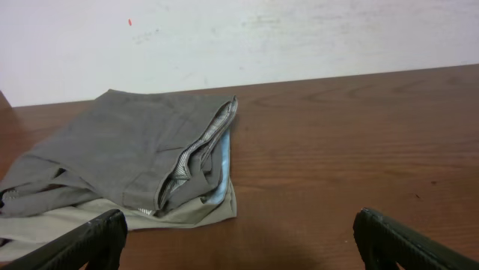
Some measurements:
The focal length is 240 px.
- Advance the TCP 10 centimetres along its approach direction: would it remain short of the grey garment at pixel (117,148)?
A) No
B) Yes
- B
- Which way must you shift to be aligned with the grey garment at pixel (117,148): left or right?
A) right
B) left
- B
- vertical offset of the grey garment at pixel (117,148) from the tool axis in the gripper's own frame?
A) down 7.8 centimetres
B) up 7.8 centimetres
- A
